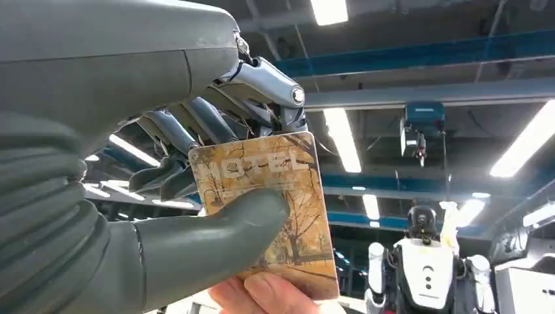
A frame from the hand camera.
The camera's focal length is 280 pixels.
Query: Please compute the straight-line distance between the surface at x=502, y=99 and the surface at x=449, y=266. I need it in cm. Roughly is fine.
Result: My estimate is 109 cm.
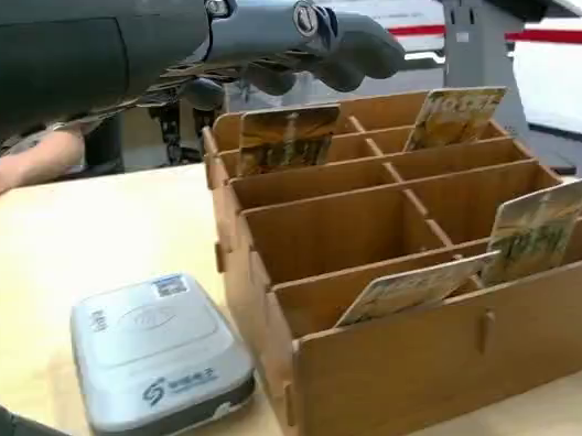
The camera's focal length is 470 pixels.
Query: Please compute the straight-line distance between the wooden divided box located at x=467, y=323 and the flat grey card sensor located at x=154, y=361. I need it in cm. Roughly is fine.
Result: My estimate is 16 cm.
